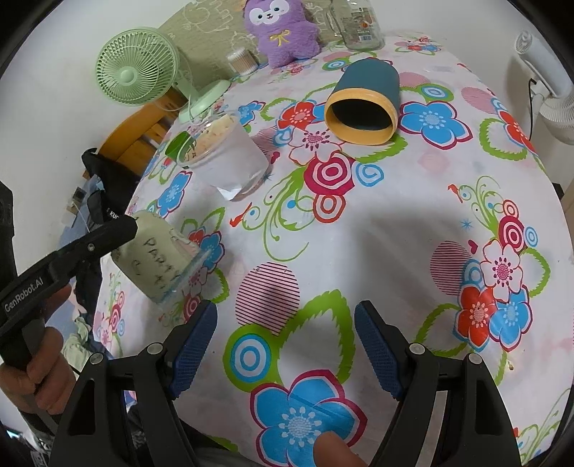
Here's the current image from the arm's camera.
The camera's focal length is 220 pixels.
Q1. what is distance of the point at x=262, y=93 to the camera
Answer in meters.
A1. That's 0.336 meters.

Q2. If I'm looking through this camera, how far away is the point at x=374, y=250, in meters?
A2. The camera is 0.146 meters from the point at x=374, y=250.

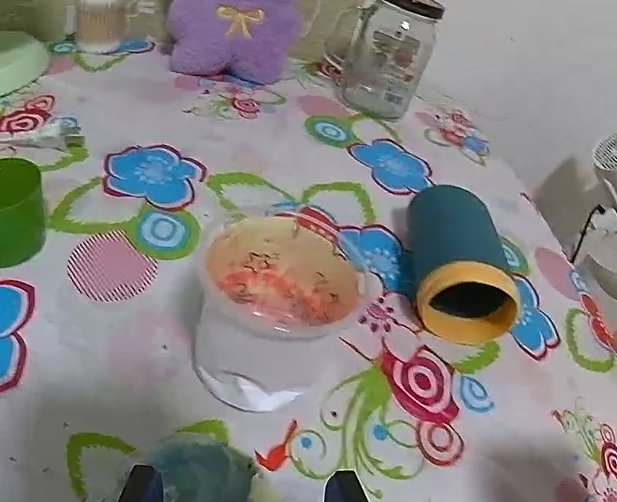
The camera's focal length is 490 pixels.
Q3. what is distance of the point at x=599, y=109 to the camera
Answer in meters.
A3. That's 0.745 meters.

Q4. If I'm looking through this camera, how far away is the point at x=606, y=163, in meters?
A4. The camera is 0.655 meters from the point at x=606, y=163.

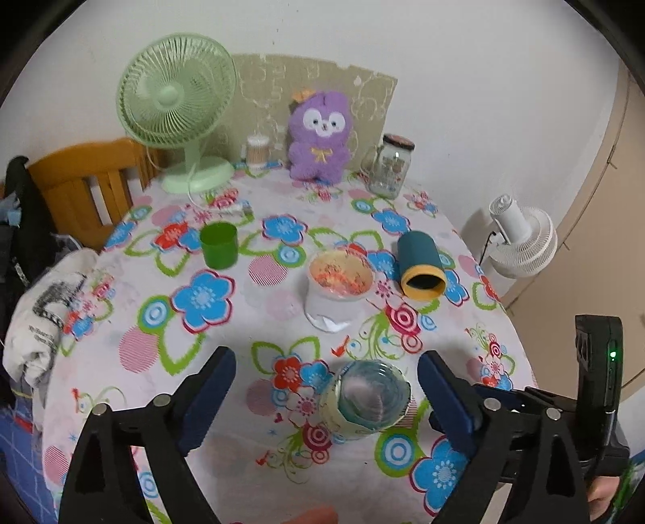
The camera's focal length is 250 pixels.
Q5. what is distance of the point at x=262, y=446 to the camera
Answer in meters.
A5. That's 0.188 meters.

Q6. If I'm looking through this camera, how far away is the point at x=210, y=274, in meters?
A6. The camera is 0.310 meters from the point at x=210, y=274.

